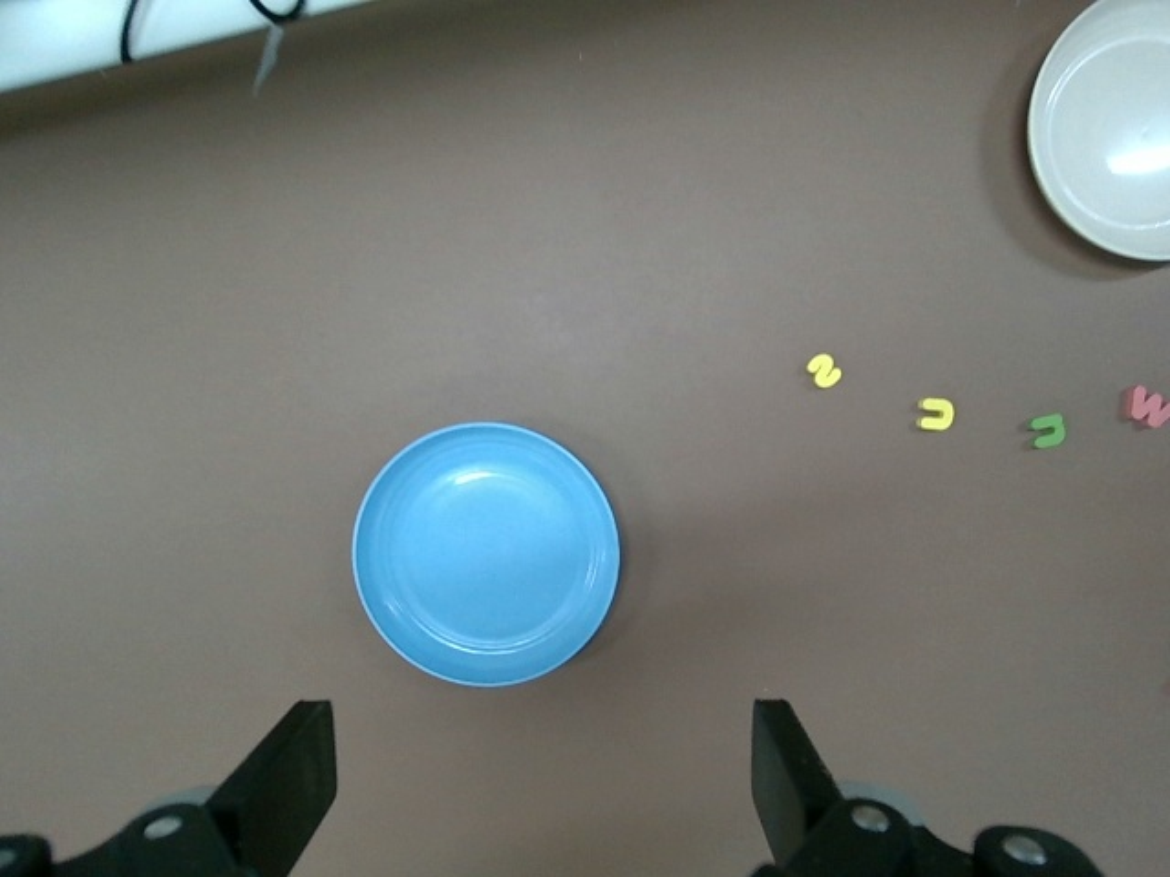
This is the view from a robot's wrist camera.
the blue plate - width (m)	0.198
